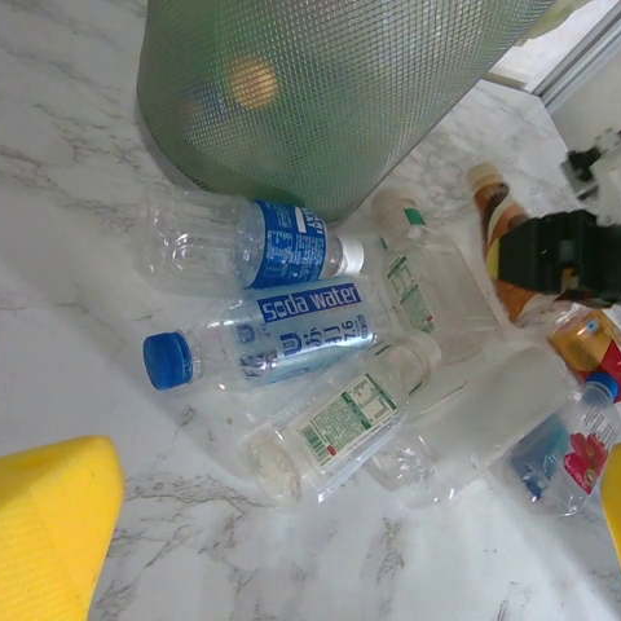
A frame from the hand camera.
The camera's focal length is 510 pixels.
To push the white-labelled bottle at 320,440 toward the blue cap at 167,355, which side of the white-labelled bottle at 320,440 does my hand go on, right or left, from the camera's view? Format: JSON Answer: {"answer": "right"}
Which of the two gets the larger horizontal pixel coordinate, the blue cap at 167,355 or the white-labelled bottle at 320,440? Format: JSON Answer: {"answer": "the white-labelled bottle"}
